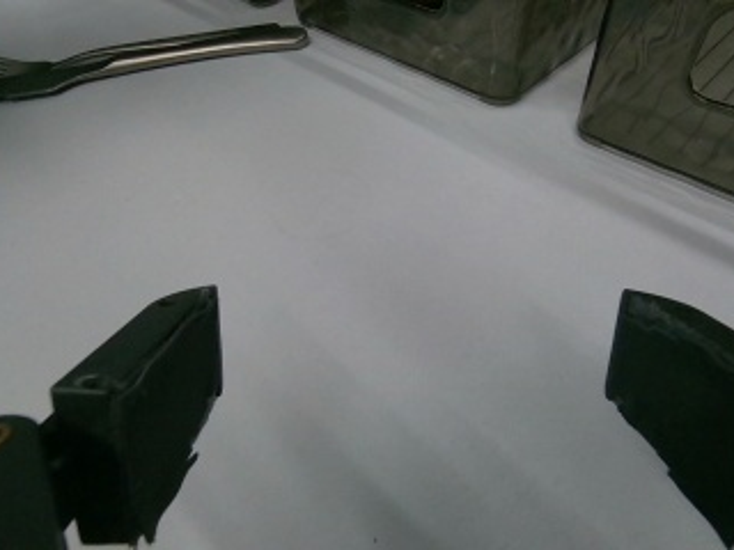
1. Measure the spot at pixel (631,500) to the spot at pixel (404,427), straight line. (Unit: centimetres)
Close to 5.6 cm.
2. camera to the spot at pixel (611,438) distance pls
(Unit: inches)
Close to 4.9 in.
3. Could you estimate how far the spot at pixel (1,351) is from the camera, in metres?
Maybe 0.163 m.
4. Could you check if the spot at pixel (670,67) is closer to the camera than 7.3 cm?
no
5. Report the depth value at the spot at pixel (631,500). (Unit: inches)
Somewhere near 4.6 in.
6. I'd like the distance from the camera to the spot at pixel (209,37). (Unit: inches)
11.0 in or so.
